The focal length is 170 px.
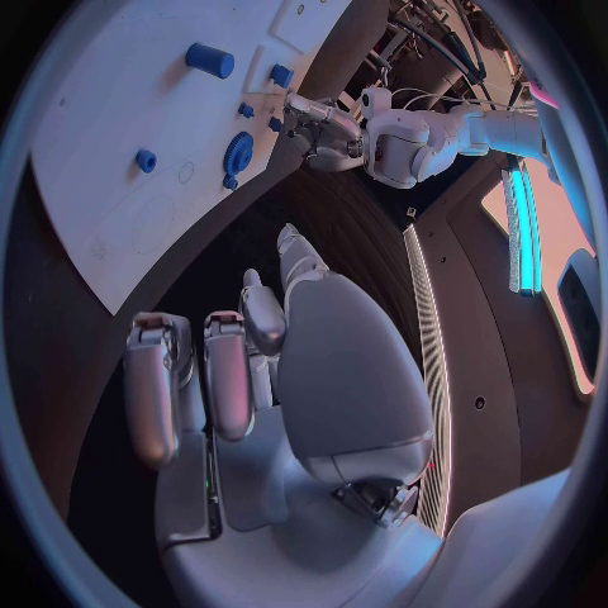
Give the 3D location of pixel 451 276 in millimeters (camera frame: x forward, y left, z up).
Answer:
(1528, -1789, 256)

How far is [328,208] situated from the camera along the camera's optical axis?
4.172ft

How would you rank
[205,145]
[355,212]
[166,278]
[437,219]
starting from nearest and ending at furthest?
[205,145], [166,278], [355,212], [437,219]

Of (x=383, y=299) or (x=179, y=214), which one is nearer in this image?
(x=179, y=214)

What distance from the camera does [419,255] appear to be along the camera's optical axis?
2.123 metres

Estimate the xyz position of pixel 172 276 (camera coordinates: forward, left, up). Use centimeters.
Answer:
(26.8, 23.6, 4.1)

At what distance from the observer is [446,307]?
1441mm

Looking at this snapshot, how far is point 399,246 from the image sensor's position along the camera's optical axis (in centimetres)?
218.5

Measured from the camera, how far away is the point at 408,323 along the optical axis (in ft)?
4.695

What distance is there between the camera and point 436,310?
5.029 feet

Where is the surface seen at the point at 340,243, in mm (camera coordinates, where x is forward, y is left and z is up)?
(1163, -289, 340)

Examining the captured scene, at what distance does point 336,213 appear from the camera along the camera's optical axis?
4.318 feet

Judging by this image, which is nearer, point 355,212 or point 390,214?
point 355,212

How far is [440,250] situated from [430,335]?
1.101m

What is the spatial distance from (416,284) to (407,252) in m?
0.661

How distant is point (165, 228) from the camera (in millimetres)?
173

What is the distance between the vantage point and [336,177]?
169.7 cm

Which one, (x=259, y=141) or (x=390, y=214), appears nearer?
(x=259, y=141)

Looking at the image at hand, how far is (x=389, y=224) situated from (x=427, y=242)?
0.650 m

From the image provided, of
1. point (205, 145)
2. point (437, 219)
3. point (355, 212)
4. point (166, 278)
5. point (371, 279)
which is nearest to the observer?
point (205, 145)

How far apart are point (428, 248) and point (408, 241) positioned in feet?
1.520

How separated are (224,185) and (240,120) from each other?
0.093 meters

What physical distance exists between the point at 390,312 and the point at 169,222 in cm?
143.3
